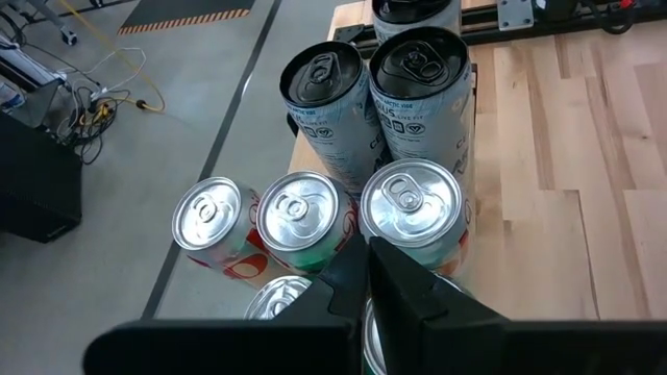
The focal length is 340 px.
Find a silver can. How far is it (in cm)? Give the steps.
Location: (306, 214)
Opposite edges: (272, 253), (338, 182)
Size in the image = sqrt((338 - 272)^2 + (253 - 182)^2) = 97 px
True size ≈ 5.7 cm
Depth = focal length * true size / size in the image = 340 * 5.7 / 97 = 20.0 cm
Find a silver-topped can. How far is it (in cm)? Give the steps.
Location: (415, 204)
Opposite edges: (366, 185), (467, 232)
Size in the image = sqrt((467 - 366)^2 + (232 - 185)^2) = 111 px
True size ≈ 6.0 cm
Depth = focal length * true size / size in the image = 340 * 6.0 / 111 = 18.4 cm
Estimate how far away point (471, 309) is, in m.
0.060
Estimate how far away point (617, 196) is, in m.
0.394
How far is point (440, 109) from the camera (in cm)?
17.8
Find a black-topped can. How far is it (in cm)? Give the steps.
Location: (399, 16)
Opposite edges: (373, 22), (460, 22)
Size in the image = 460 - 373 = 87 px
True size ≈ 5.3 cm
Depth = focal length * true size / size in the image = 340 * 5.3 / 87 = 20.7 cm
